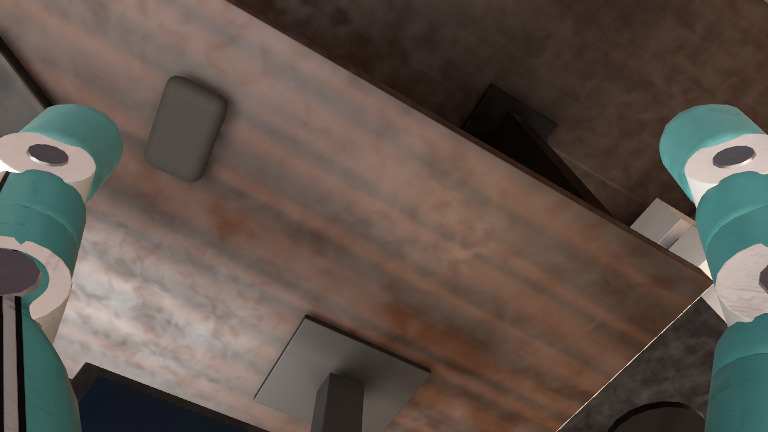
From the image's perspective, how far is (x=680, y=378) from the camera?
4.263 ft

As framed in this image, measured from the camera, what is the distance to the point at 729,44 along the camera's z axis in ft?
3.825

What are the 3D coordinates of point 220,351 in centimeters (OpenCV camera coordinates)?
(-20.8, 17.3, 62.6)

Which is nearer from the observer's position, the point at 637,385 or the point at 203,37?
the point at 203,37

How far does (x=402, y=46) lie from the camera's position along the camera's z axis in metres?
1.173

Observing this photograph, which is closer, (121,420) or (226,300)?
(121,420)

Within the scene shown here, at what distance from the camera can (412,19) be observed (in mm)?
1145

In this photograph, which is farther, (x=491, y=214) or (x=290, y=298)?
(x=290, y=298)

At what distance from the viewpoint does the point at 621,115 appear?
1.245 metres

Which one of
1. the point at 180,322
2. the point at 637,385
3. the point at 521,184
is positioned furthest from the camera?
the point at 637,385

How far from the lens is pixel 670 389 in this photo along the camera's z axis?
1317 mm

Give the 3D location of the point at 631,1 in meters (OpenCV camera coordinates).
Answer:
(0.566, -0.491, 1.125)

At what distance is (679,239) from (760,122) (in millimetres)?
439

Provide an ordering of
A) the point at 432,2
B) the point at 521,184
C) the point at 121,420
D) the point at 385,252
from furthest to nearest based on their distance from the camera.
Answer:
the point at 432,2 → the point at 385,252 → the point at 521,184 → the point at 121,420

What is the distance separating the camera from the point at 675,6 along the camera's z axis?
112.9cm

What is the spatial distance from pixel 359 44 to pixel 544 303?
81.6 centimetres

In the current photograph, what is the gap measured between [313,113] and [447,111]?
808 millimetres

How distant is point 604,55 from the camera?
1179 millimetres

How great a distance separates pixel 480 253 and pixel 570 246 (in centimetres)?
10.1

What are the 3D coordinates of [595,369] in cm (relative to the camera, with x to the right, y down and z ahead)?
(27.4, 19.9, 63.6)

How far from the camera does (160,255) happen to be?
0.562 m

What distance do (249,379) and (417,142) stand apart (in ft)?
1.275

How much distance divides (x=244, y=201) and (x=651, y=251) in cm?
45.7
